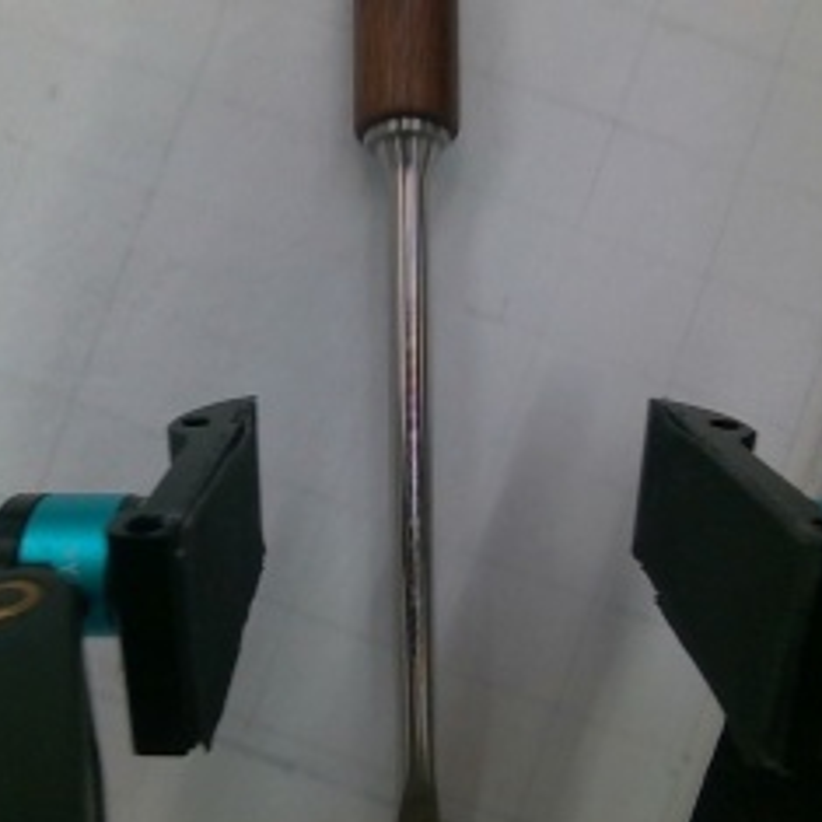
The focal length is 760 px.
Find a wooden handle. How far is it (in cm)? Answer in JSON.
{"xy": [407, 78], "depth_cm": 11.8}
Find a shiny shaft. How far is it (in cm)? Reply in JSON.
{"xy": [407, 141], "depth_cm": 12.2}
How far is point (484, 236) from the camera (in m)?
0.131
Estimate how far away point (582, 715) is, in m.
0.127
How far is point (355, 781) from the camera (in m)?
0.127
